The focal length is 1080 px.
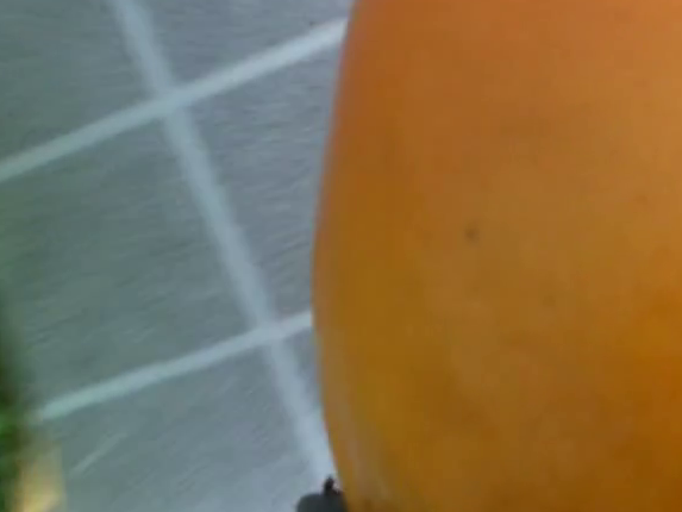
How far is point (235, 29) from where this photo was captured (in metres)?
0.17

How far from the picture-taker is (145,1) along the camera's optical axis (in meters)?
0.17

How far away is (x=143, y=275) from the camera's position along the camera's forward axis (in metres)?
0.18

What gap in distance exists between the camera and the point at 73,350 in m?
0.18

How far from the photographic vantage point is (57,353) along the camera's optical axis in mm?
183

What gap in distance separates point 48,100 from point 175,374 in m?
0.05

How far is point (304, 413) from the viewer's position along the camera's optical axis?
184 mm

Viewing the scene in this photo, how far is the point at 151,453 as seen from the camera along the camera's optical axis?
0.19 metres

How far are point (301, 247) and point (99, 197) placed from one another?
0.114 ft

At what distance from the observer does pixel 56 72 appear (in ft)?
0.57

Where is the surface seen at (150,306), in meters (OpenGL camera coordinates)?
(-0.032, -0.009, -0.181)

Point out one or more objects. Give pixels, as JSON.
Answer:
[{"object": "mango", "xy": [630, 323]}]

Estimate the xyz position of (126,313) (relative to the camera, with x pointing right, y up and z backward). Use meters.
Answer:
(-0.036, -0.010, -0.181)

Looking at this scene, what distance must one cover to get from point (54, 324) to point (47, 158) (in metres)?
0.03

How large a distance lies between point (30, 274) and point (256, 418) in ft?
0.15
